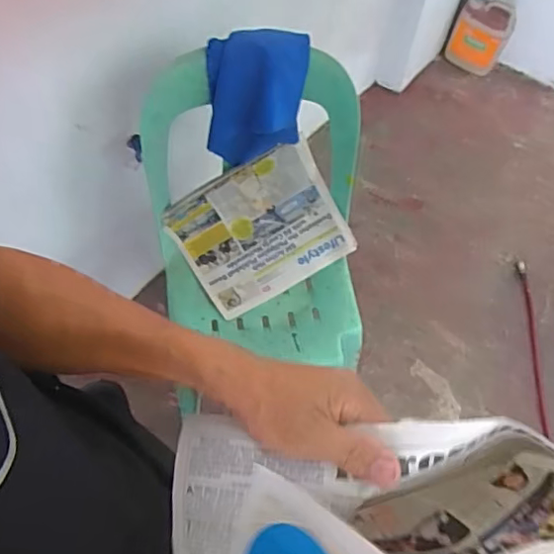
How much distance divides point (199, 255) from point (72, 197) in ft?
0.914

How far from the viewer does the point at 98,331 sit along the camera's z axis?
421mm

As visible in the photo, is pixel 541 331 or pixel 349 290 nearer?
pixel 349 290

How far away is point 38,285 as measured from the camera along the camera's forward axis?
42.2 centimetres

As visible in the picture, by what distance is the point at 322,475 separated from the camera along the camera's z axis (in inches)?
15.38

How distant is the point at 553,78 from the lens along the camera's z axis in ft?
6.643

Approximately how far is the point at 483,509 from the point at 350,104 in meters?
0.765

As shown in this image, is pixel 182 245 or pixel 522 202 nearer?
pixel 182 245

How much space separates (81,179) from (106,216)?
9.8 cm

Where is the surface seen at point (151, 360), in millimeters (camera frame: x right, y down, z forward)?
(-93, 62, 425)

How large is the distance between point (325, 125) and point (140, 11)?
0.918m

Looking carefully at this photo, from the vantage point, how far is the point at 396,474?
358mm

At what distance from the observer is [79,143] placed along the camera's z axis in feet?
3.550

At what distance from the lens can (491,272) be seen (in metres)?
1.710

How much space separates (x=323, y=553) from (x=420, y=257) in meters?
1.416

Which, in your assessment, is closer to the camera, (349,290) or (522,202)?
(349,290)

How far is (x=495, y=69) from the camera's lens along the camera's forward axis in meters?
2.068

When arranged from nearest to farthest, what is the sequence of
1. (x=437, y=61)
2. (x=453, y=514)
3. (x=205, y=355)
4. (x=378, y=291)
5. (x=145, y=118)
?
(x=205, y=355), (x=453, y=514), (x=145, y=118), (x=378, y=291), (x=437, y=61)

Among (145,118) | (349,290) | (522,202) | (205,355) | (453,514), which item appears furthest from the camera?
(522,202)

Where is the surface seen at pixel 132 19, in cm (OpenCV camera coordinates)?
(-26.1, -46.4, 102.9)

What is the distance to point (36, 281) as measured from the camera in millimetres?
423

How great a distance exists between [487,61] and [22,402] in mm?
2087

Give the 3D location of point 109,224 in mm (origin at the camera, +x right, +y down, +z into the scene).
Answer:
(-351, -111, 1197)
